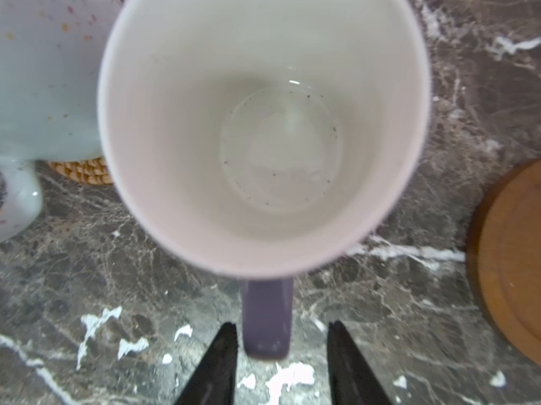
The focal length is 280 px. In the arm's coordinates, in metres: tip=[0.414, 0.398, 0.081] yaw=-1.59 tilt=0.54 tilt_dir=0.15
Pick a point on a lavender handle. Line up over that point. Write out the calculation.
Lavender handle: at (267, 318)
Where the gripper would land: (276, 337)
Error right in the image ≈ -0.001 m
Error up in the image ≈ 0.012 m
Image right, in the arm's axes = (cos(yaw), sin(yaw)) = (cos(-1.59), sin(-1.59)) = (-0.019, -1.000)
Image up, in the arm's axes = (-sin(yaw), cos(yaw)) = (1.000, -0.019)
Move = error right * image right + error up * image up = -0.001 * (-0.019, -1.000) + 0.012 * (1.000, -0.019) = (0.012, 0.001) m
New position = tip + move = (0.414, 0.398) + (0.012, 0.001) = (0.426, 0.399) m
Distance to move = sqrt(0.012^2 + 0.001^2) = 0.012 m
Lined up already (within 0.02 m)? 0.012 < 0.02, so yes
